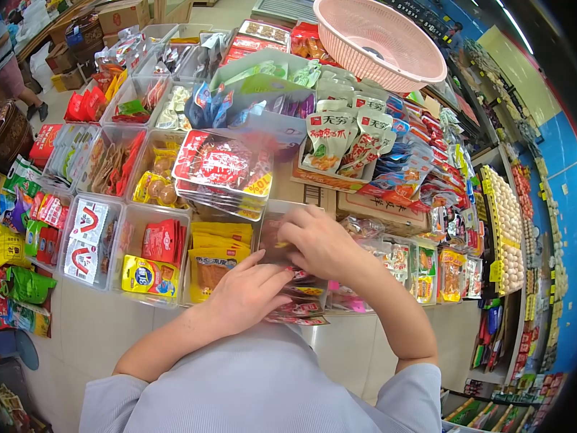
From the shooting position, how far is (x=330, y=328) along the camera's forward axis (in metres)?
1.552

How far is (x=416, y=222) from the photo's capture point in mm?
488

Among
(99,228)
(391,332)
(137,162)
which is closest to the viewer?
(391,332)

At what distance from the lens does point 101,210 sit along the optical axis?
1.154 feet

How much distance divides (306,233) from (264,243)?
15.4 centimetres

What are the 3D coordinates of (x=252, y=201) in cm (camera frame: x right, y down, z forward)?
(-5.9, -2.5, 36.5)

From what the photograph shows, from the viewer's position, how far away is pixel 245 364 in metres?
0.239

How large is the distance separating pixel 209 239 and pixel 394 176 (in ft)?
1.266

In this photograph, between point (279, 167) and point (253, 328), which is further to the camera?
point (279, 167)

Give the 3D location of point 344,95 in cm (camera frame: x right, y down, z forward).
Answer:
(9.7, -20.2, 32.3)

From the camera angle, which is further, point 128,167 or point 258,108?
point 128,167

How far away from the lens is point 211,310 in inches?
10.12

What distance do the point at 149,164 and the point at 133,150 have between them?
117mm

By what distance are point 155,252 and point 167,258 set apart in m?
0.048

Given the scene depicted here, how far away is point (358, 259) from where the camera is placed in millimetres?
276

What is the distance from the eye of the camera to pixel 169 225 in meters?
0.413

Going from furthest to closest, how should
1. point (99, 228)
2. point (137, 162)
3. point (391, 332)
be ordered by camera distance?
1. point (137, 162)
2. point (99, 228)
3. point (391, 332)

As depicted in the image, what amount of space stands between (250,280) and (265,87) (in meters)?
0.311

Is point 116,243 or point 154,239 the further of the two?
point 154,239

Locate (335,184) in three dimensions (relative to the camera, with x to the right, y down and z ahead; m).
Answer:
(0.090, -0.061, 0.416)

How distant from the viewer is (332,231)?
296 millimetres

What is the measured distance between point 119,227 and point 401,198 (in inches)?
23.77

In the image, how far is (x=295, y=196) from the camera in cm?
42.2
